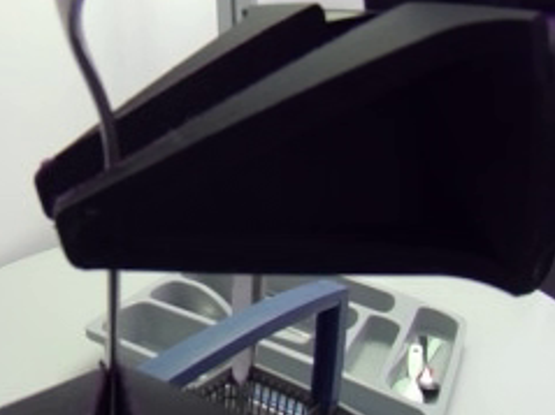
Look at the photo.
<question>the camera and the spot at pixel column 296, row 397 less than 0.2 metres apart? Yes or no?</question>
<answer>No</answer>
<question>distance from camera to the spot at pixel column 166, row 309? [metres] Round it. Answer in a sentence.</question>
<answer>Relative to the camera, the spot at pixel column 166, row 309 sits at a depth of 0.55 metres.</answer>
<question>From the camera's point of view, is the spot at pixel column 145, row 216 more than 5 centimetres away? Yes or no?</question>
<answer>Yes</answer>
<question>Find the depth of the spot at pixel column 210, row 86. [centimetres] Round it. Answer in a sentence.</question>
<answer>The camera is separated from the spot at pixel column 210, row 86 by 12 centimetres.</answer>
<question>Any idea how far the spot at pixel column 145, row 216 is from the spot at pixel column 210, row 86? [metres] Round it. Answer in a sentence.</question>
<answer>The segment joining the spot at pixel column 145, row 216 and the spot at pixel column 210, row 86 has a length of 0.05 metres.</answer>
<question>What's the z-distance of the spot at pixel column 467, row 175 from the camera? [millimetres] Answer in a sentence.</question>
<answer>The estimated depth of the spot at pixel column 467, row 175 from the camera is 98 millimetres.</answer>
